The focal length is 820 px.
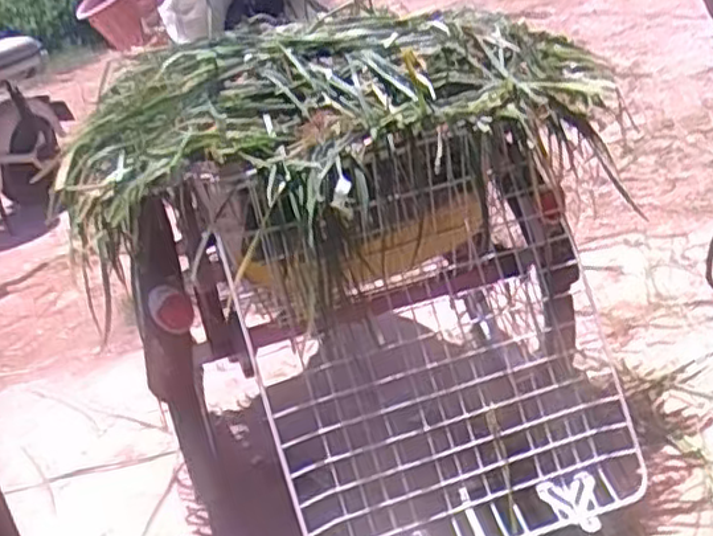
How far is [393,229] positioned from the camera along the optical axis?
41.31 inches

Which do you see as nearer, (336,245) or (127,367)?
(336,245)

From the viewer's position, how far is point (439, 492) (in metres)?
1.000

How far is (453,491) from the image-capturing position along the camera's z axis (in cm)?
100.6

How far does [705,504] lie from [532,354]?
366 mm

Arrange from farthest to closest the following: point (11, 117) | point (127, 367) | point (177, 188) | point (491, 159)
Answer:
point (11, 117)
point (127, 367)
point (491, 159)
point (177, 188)

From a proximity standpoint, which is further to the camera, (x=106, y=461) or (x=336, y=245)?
(x=106, y=461)

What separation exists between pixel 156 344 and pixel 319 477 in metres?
0.258

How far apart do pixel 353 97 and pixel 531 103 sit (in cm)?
22.3

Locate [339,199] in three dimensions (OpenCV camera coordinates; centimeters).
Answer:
(-1.8, -7.2, 86.4)

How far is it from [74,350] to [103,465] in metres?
0.500

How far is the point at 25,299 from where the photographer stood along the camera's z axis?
2081mm

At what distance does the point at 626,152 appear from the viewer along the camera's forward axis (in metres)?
2.659

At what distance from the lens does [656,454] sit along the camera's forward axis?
127.5cm

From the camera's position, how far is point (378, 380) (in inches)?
39.62

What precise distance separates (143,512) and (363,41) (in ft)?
2.646

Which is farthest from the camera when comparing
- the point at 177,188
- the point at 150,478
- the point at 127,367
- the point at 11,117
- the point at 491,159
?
the point at 11,117

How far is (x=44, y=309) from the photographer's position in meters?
2.028

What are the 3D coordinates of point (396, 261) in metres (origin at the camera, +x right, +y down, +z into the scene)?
(0.052, -0.009, 1.076)

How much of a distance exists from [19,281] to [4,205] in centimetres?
59.3

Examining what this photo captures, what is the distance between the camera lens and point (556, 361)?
3.462 ft

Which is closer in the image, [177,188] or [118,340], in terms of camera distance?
[177,188]

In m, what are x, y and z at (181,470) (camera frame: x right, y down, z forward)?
(-0.292, 0.339, 1.381)
